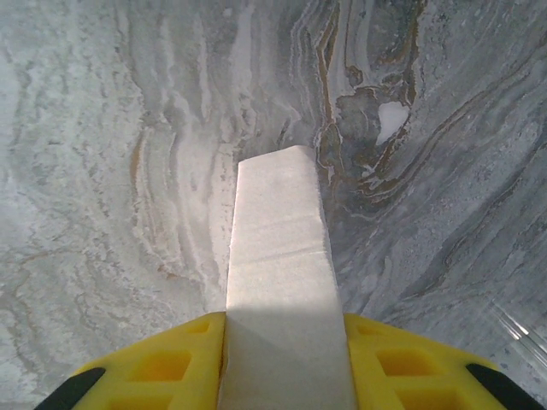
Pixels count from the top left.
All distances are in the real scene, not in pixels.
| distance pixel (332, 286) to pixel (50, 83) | 97 millimetres |
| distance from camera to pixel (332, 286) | 84 millimetres |
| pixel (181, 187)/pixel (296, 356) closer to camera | pixel (296, 356) |
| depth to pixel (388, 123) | 157 millimetres |
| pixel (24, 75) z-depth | 92 millimetres |
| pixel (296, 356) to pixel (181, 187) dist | 84 millimetres |
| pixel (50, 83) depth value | 95 millimetres |
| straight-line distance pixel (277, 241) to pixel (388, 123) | 93 millimetres |
